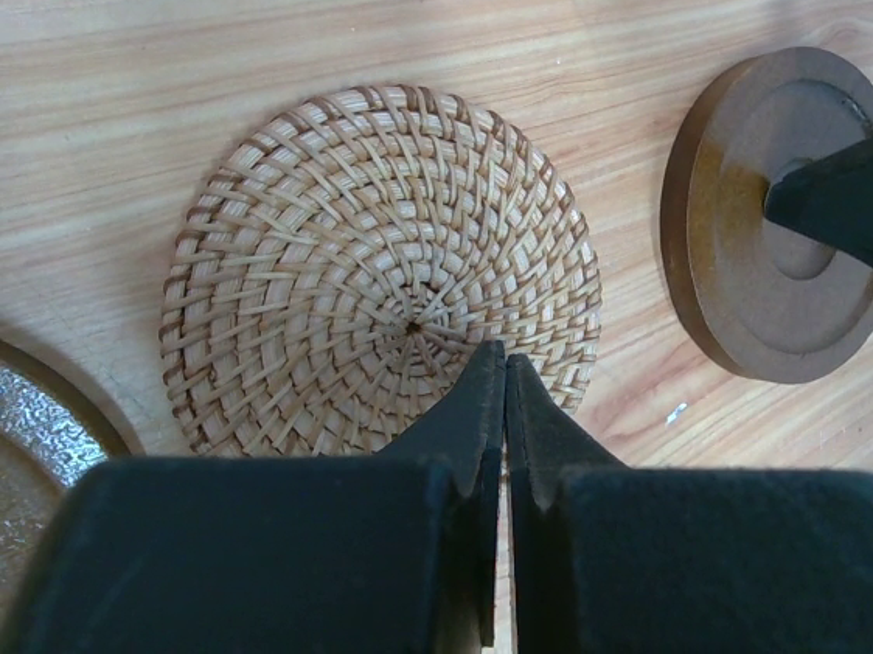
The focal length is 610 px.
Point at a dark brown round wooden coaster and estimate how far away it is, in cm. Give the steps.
Location: (779, 305)
Opposite edges: (774, 53), (777, 381)
Apparent span = sqrt((777 - 774)**2 + (381 - 53)**2) = 328 px
Actual span ~ 10.4 cm
Distance = focal length * actual span / apparent span = 610 * 10.4 / 328 = 19.3 cm
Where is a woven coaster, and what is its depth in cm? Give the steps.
Location: (389, 230)
Opposite edges: (164, 312), (585, 223)
Apparent span = sqrt((585 - 164)**2 + (312 - 223)**2) = 430 px
Actual span ~ 10.3 cm
Distance = focal length * actual span / apparent span = 610 * 10.3 / 430 = 14.6 cm
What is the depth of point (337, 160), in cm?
13.3
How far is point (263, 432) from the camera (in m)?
0.13
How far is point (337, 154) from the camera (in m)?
0.13
